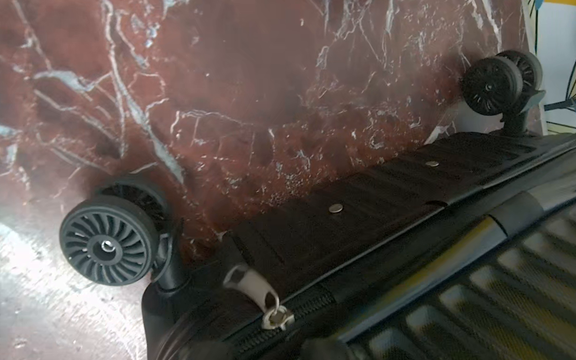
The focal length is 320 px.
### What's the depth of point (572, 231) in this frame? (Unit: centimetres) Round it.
18 centimetres

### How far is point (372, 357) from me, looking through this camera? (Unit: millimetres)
133 millimetres

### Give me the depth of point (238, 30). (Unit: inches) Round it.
8 inches

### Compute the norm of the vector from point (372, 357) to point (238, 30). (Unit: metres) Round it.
0.20 metres

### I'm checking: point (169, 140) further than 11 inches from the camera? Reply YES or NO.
NO

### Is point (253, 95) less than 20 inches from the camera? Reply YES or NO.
YES

